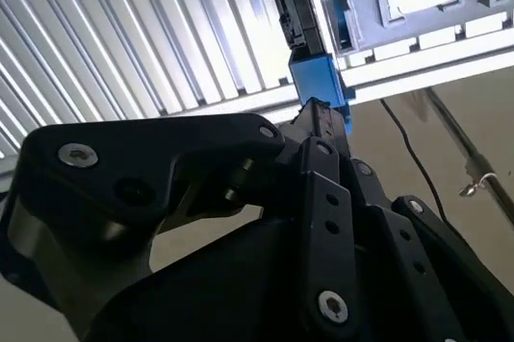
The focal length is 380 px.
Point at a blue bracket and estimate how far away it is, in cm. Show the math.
Position in the image: (318, 79)
Opposite edges: (303, 103), (341, 78)
Apparent size = √((341 - 303)² + (103 - 78)²) = 45 px
True size ≈ 2.2 cm
Depth = focal length · true size / apparent size = 380 · 2.2 / 45 = 18.6 cm
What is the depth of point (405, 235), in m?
0.095
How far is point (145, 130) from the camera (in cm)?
8.7
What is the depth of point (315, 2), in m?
0.164
